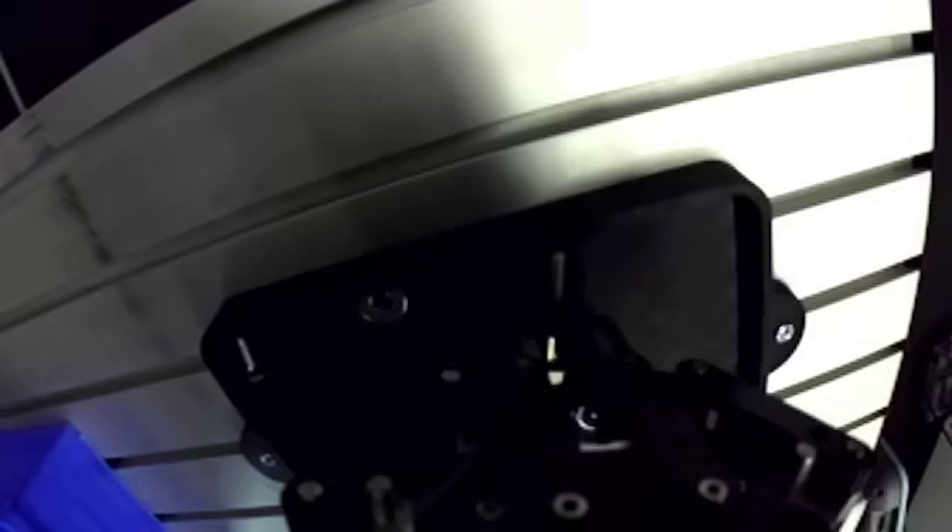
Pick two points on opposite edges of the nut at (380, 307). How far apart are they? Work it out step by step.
Physical size ≈ 1.8 cm
Opposite edges: (359, 312), (409, 302)
Size in pixels = √((409 − 359)² + (312 − 302)²) = 51 px
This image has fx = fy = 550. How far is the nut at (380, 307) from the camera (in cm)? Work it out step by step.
Depth = focal length × physical size ÷ size in pixels = 550 × 1.8 ÷ 51 = 19.4 cm
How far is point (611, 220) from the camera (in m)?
0.157
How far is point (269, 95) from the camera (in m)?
0.153
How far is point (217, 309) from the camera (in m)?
0.192
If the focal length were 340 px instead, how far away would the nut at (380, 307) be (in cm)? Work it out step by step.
Depth = focal length × physical size ÷ size in pixels = 340 × 1.8 ÷ 51 = 12.0 cm
